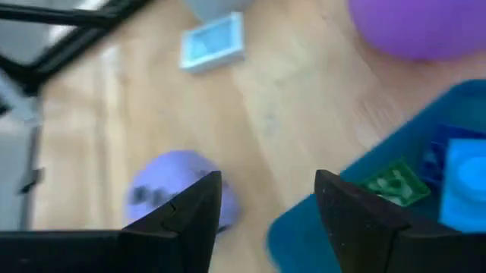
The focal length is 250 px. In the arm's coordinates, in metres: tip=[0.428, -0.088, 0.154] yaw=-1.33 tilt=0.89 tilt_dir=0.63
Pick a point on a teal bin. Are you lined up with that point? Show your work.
Teal bin: at (301, 252)
Where the gripper would land if it went straight down: (308, 207)
Error right in the image ≈ -0.016 m
Error up in the image ≈ -0.030 m
Image right, in the arm's axes = (cos(yaw), sin(yaw)) = (cos(-1.33), sin(-1.33)) = (0.238, -0.971)
Image up, in the arm's axes = (-sin(yaw), cos(yaw)) = (0.971, 0.238)
Move = error right × image right + error up × image up = -0.016 × (0.238, -0.971) + (-0.030) × (0.971, 0.238) = (-0.033, 0.008) m
Target = tip + move = (0.428, -0.088) + (-0.033, 0.008) = (0.395, -0.080) m
Distance to move = √((-0.033)² + 0.008²) = 0.034 m
Lined up (within 0.02 m)? 0.034 ≥ 0.02, so no
